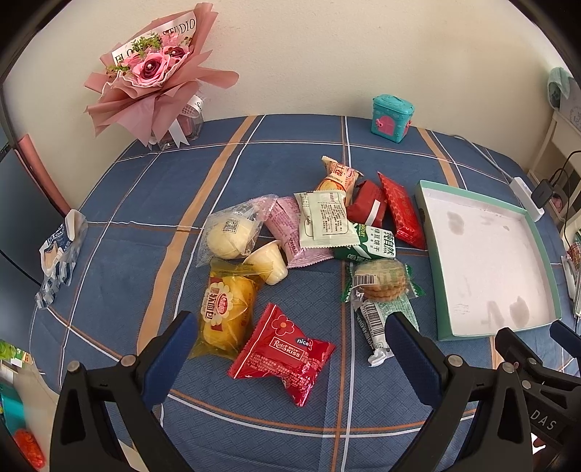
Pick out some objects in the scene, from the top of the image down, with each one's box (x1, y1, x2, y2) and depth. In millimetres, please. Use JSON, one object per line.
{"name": "teal toy bucket", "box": [371, 94, 415, 143], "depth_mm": 353}
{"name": "yellow bread package", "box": [314, 156, 362, 205], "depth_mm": 282}
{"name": "red snack package", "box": [378, 172, 426, 249], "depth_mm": 246}
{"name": "red snack package", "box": [346, 180, 387, 228], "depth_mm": 265}
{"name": "pale green snack packet", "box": [294, 190, 359, 248], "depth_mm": 233}
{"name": "white bun package", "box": [196, 195, 278, 267], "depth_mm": 213}
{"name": "pink snack package", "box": [265, 196, 333, 268], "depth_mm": 251}
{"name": "green snack package", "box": [333, 224, 396, 263], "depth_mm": 238}
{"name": "small jelly cup", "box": [244, 240, 288, 285], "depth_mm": 233}
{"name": "yellow bread package", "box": [190, 258, 272, 360], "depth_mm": 188}
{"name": "packaged round cookie", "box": [342, 259, 423, 302], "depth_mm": 197}
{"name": "green snack package", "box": [355, 294, 419, 367], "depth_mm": 196}
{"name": "red snack package", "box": [228, 303, 335, 406], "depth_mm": 168}

